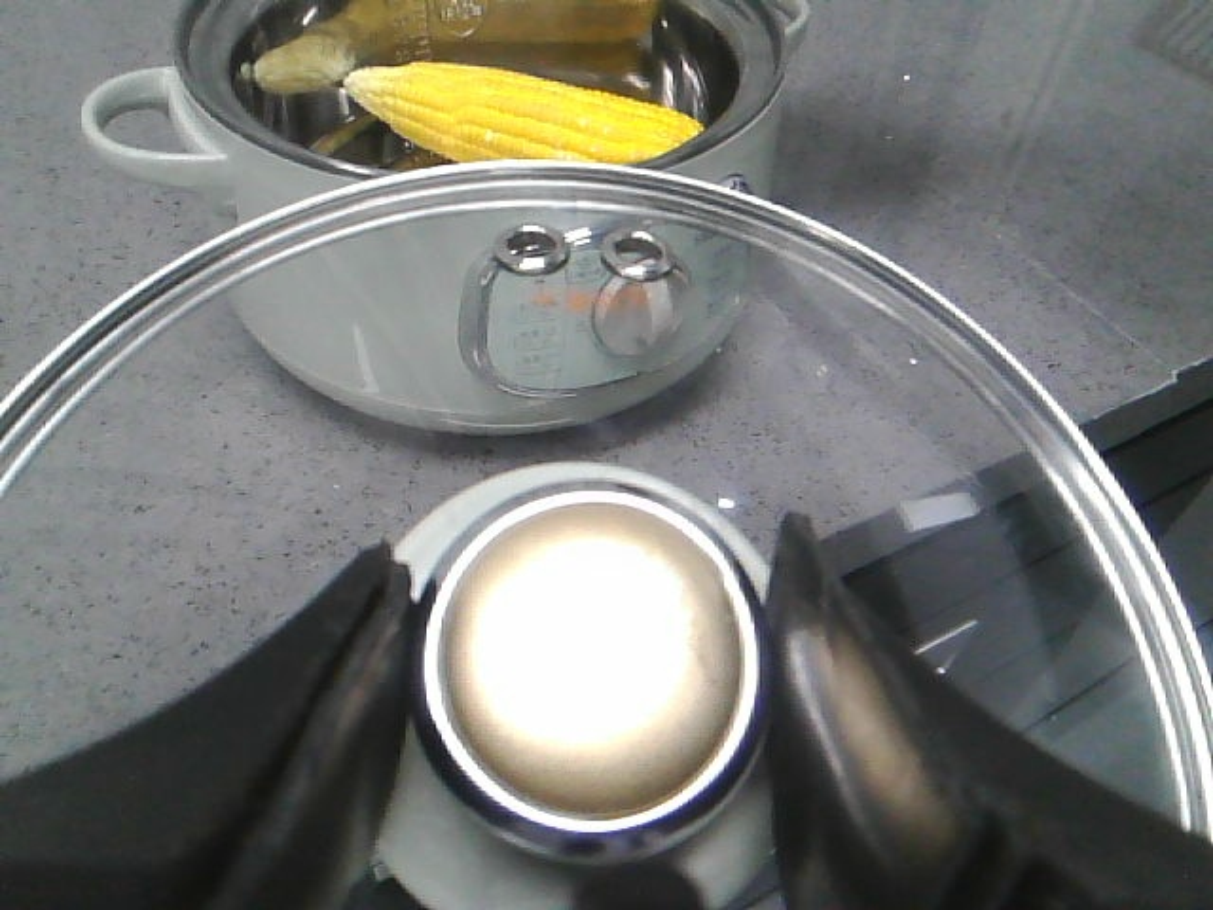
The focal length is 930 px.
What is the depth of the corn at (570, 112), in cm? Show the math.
True size ~ 15.4 cm
Edge pixels: (368, 110), (682, 114)
Apparent size = sqrt((682 - 368)**2 + (114 - 110)**2) = 314 px
Distance = focal length * true size / apparent size = 930 * 15.4 / 314 = 45.6 cm
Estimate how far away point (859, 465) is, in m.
0.403
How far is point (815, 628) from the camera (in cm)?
10.0
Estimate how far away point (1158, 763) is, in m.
0.167
